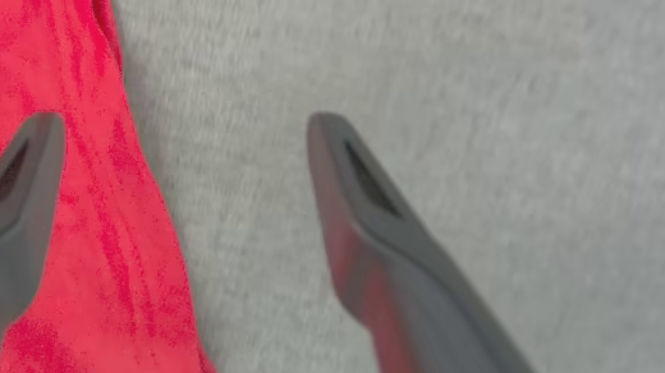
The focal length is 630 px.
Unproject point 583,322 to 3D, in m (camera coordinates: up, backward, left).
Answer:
(-0.036, -0.197, -0.066)

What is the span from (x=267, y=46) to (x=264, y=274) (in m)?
0.06

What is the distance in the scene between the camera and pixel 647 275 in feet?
0.65

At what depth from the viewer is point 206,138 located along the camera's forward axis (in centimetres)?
16.8

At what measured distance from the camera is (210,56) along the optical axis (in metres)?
0.16

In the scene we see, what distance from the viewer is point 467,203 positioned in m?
0.18

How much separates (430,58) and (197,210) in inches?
2.96

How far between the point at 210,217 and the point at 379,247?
0.316 ft

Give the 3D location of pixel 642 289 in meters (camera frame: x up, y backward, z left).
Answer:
(-0.027, -0.199, -0.082)

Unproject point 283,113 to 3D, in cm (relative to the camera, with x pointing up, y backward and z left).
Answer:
(2.0, -17.1, 1.3)

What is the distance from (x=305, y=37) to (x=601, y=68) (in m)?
0.08

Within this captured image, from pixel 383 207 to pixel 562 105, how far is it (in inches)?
4.33

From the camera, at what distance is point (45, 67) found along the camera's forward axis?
0.15m

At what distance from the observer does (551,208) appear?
18.9 centimetres

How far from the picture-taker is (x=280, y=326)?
184 millimetres

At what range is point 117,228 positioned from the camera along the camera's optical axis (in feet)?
0.54

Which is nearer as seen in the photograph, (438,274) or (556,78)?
(438,274)

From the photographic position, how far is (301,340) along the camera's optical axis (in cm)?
18.6

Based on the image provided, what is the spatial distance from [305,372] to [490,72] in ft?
0.32
